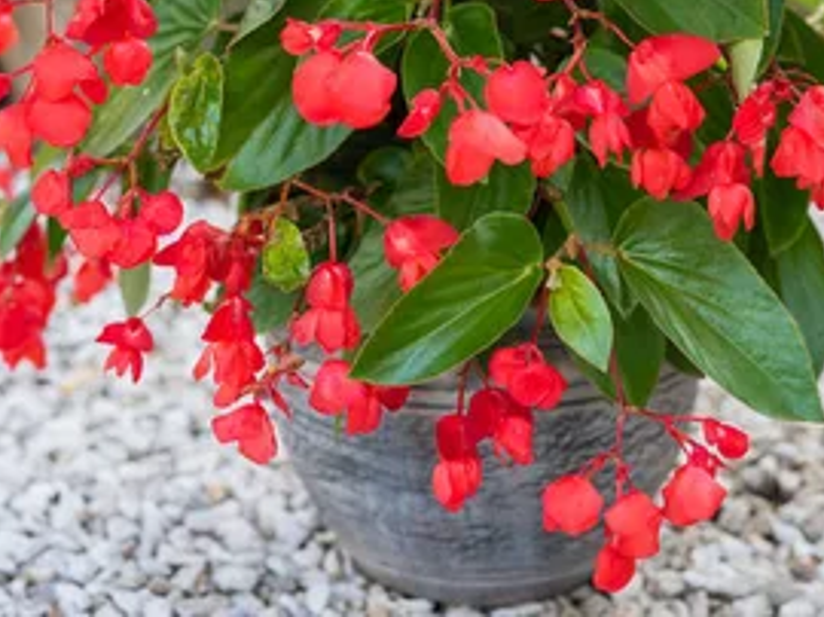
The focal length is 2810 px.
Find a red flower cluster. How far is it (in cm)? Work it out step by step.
Position in the image: (636, 505)
Opposite edges: (566, 536), (749, 441)
Span in pixels = sqrt((749 - 566)^2 + (536 - 441)^2) = 206 px
Real span ≈ 9.4 cm
Depth = focal length * real span / span in pixels = 2810 * 9.4 / 206 = 128.2 cm
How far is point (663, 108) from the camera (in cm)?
124.0
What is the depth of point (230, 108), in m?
1.305
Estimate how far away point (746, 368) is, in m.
1.281
